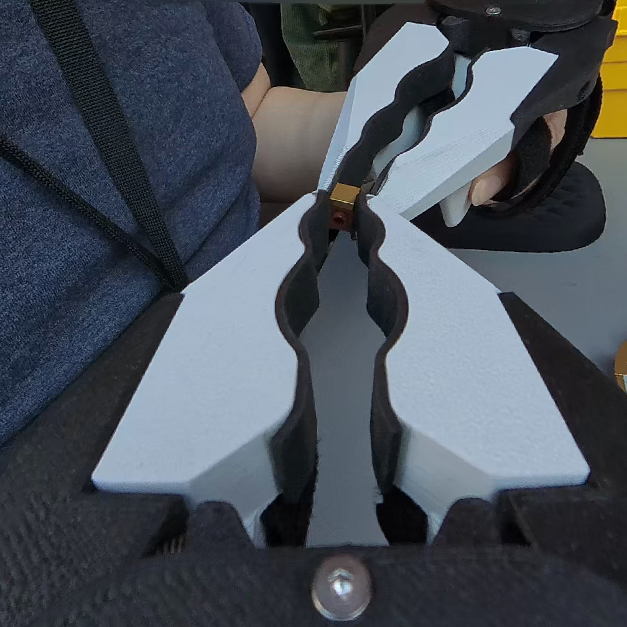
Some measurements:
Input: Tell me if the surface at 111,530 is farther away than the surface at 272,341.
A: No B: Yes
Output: A: No
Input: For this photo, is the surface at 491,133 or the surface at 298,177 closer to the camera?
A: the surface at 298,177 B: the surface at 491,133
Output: B: the surface at 491,133
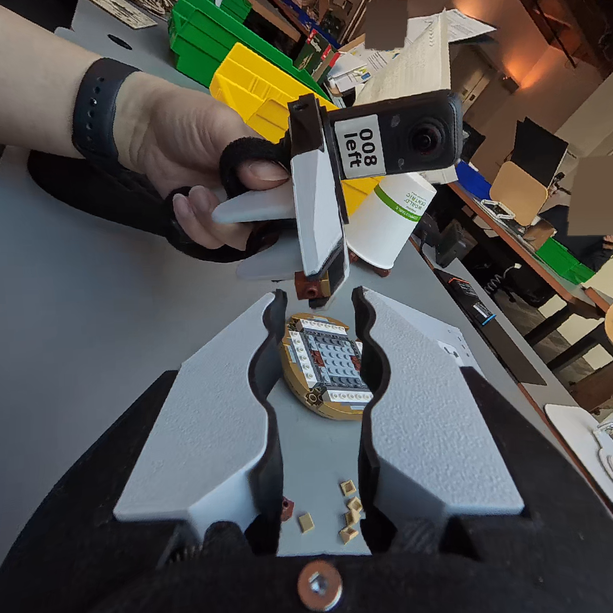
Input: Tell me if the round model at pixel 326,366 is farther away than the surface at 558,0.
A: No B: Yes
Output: A: No
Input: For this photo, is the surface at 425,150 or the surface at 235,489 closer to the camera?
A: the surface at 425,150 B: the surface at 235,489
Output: B: the surface at 235,489
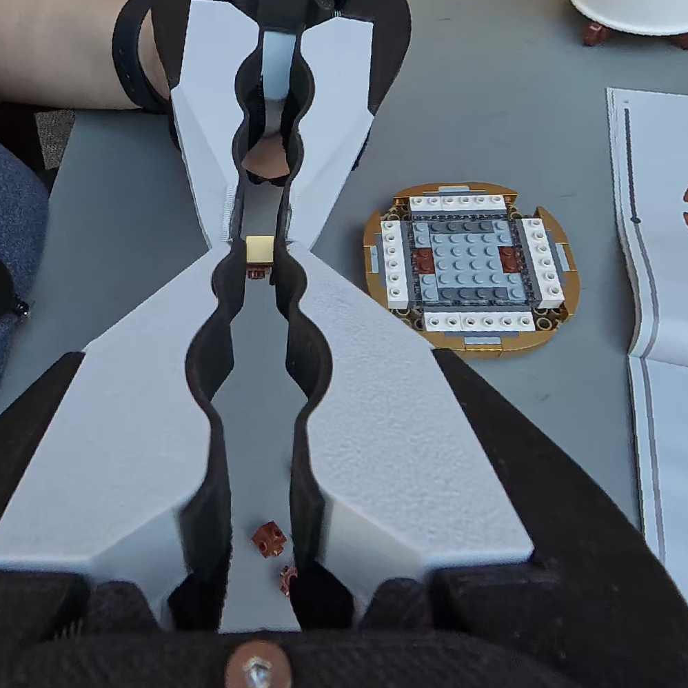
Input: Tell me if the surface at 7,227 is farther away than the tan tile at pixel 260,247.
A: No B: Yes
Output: B: Yes
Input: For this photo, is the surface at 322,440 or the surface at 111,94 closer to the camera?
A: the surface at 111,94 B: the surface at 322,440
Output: B: the surface at 322,440
